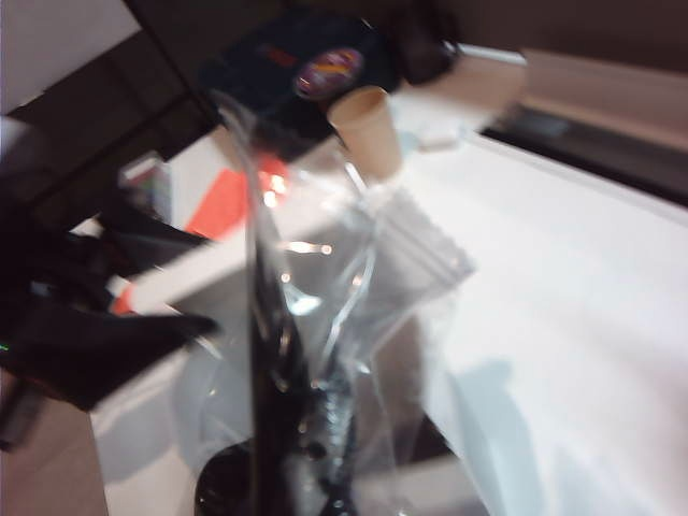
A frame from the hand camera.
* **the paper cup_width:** 2.4 inches
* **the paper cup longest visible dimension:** 4.5 inches
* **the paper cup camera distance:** 24.5 inches
